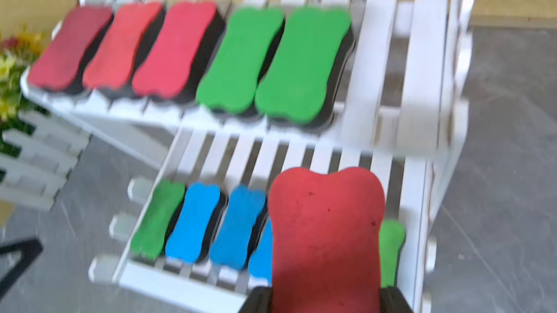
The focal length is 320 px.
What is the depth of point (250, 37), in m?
0.193
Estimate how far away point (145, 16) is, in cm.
22.2
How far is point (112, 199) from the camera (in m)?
0.523
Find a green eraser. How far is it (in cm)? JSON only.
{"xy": [149, 240], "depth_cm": 30.9}
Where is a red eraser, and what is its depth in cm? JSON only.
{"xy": [327, 210], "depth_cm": 9.9}
